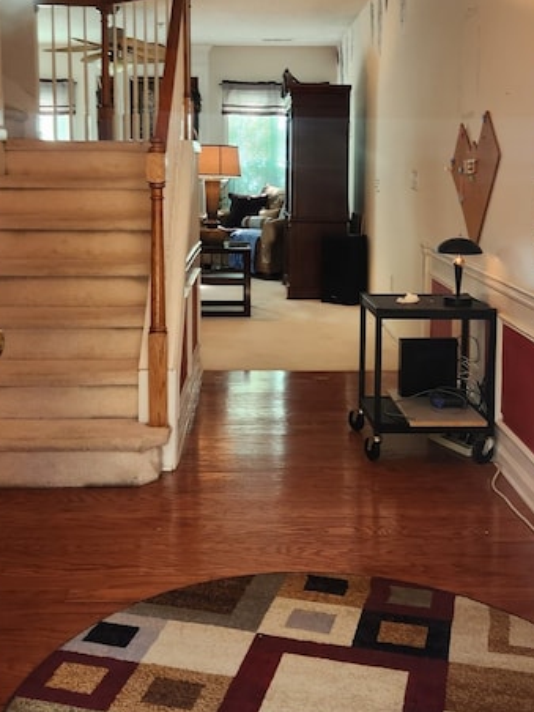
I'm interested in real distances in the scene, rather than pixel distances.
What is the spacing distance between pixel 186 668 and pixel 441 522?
1217mm

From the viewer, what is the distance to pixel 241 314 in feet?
23.8

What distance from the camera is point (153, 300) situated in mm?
3428

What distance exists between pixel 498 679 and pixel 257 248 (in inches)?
309

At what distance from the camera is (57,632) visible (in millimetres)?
2318

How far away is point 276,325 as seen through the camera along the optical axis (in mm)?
6790

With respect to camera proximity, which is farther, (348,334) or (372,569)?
(348,334)

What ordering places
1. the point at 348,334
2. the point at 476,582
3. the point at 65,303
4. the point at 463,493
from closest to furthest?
the point at 476,582
the point at 463,493
the point at 65,303
the point at 348,334

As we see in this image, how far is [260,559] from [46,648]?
76 cm

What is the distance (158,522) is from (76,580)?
47 centimetres

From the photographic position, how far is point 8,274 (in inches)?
160

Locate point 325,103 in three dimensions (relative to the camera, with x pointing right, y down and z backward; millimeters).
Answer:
(590, -2564, -8069)

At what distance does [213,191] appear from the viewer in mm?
10339

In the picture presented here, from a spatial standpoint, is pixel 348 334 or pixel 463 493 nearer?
pixel 463 493

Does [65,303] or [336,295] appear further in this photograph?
[336,295]

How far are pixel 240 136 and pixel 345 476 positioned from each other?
7957 mm

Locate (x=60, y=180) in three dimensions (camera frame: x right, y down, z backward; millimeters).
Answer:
(-1196, -1021, -4679)

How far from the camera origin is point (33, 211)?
14.8 ft

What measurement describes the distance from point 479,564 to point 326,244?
18.4ft

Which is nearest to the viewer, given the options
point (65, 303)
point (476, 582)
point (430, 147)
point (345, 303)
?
point (476, 582)

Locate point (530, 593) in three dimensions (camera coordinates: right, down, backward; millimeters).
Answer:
(790, 703, -2540)

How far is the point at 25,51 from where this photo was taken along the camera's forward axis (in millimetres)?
5817

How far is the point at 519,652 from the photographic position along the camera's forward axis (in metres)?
2.23
